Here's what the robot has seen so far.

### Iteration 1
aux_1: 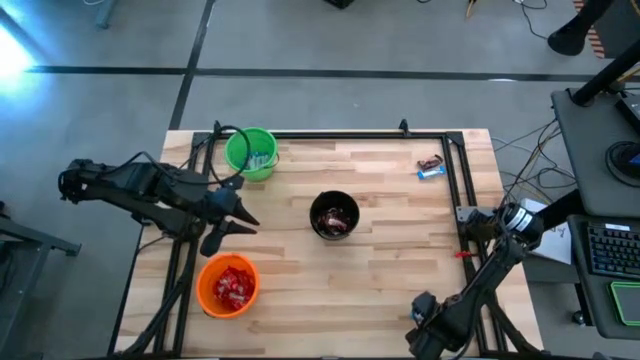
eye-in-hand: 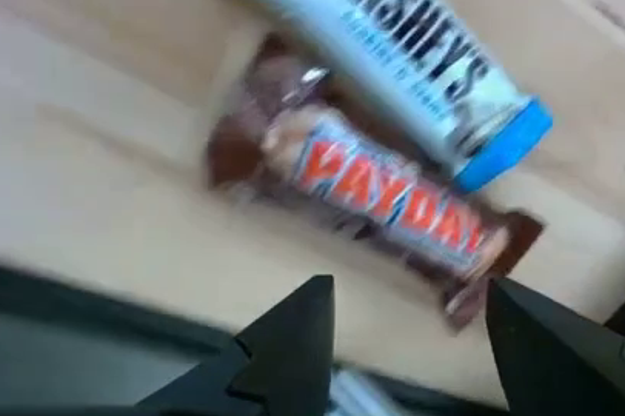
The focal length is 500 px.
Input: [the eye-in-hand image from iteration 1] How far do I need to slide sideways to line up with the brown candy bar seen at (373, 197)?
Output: 0.012 m left.
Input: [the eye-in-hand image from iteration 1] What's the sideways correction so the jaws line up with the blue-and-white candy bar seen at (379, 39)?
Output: 0.010 m left.

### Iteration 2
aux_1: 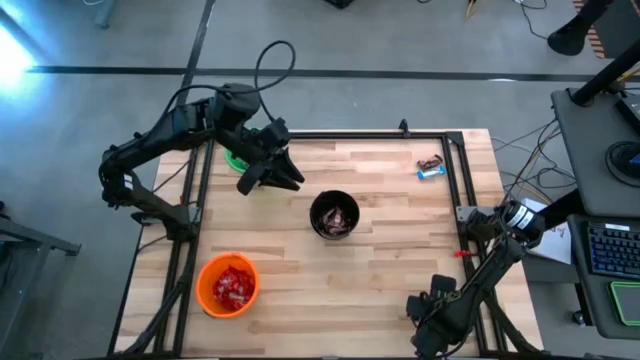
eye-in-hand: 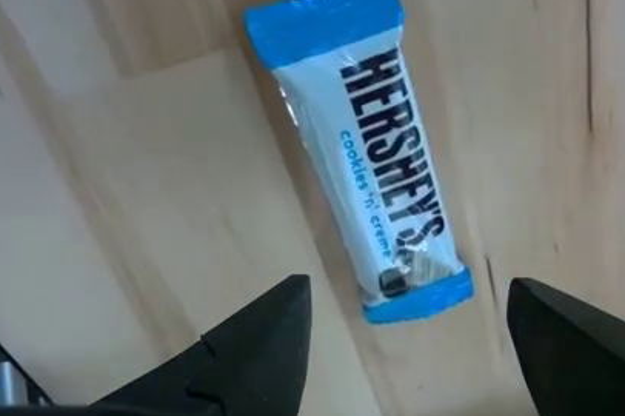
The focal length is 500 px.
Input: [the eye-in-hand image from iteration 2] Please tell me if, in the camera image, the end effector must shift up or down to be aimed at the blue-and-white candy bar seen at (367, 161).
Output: Up.
